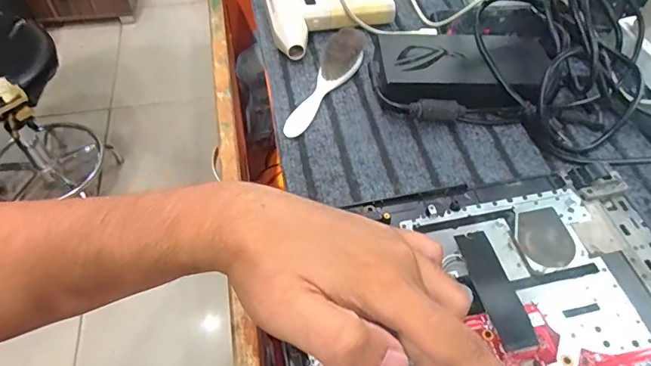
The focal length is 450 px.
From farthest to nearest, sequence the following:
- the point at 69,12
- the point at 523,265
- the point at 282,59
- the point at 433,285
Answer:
the point at 69,12
the point at 282,59
the point at 523,265
the point at 433,285

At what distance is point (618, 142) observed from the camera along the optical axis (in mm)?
417

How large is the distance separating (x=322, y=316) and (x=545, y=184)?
0.273m

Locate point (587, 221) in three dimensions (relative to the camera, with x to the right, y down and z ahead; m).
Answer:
(0.201, 0.029, 0.346)

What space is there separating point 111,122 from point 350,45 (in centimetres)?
126.9

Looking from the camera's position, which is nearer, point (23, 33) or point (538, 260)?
point (538, 260)

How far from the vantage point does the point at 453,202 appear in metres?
0.357

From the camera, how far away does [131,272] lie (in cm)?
24.7

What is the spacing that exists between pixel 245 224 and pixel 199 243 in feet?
0.091

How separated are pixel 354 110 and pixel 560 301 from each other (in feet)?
0.787

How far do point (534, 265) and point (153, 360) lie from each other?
0.993 metres

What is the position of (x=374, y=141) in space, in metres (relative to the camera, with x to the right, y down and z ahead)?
(0.045, -0.038, 0.415)

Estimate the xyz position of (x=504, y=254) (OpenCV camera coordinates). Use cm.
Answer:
(12.9, 5.2, 32.7)

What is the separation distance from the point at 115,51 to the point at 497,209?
1.790m

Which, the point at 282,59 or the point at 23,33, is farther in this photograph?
the point at 23,33

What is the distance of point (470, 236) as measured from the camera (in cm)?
33.1

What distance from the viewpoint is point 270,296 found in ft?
0.606

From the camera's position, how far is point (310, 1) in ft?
1.639

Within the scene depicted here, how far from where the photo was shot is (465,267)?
321mm

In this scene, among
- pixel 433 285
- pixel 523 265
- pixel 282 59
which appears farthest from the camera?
pixel 282 59

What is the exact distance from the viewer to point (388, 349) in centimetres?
17.7

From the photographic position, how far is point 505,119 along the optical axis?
1.409 feet

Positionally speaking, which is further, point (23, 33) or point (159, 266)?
point (23, 33)
